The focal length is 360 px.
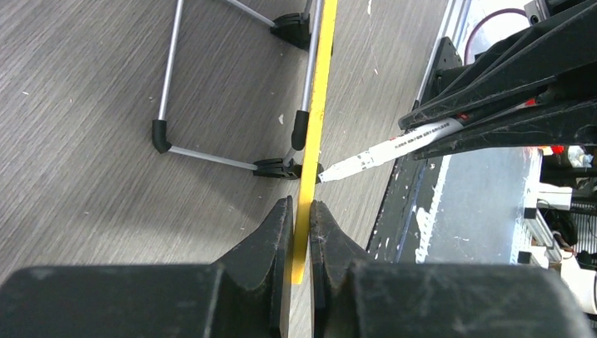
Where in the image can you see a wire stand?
[227,86]

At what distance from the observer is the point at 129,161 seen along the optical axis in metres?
0.270

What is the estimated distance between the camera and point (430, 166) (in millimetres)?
563

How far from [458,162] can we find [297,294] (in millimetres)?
409

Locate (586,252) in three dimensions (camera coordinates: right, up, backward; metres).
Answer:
(2.675, -0.777, -3.268)

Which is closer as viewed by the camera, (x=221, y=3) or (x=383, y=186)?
(x=221, y=3)

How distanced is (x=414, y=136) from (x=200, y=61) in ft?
0.688

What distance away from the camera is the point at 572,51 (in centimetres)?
13.6

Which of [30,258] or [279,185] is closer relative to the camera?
[30,258]

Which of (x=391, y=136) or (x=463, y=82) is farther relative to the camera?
(x=391, y=136)

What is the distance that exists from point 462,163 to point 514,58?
0.532m

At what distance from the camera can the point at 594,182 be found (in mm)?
3202

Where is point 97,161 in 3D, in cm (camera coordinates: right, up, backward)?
(-14.2, 0.6, -25.6)

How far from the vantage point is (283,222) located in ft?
0.379

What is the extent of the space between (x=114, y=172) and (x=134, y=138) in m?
0.029

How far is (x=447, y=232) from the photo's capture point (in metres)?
0.589

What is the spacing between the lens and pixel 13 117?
226 mm

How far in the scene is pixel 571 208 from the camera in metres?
3.380
